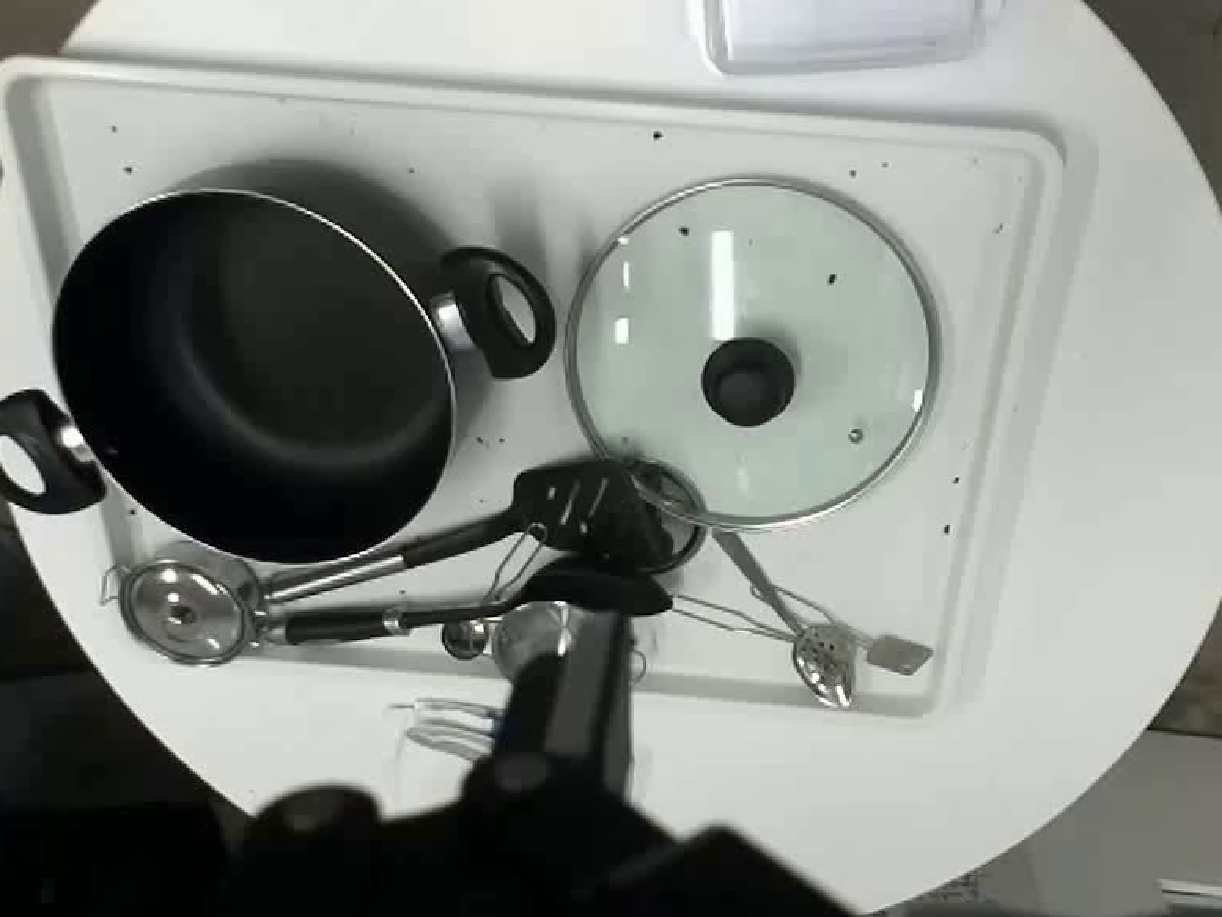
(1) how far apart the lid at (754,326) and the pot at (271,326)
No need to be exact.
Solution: The distance of the lid at (754,326) from the pot at (271,326) is about 33 centimeters.
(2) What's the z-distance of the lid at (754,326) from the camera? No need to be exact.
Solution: The z-distance from the camera to the lid at (754,326) is 76 centimeters.
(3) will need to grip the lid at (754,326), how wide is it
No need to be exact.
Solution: Edge to edge, the lid at (754,326) spans 24 centimeters.
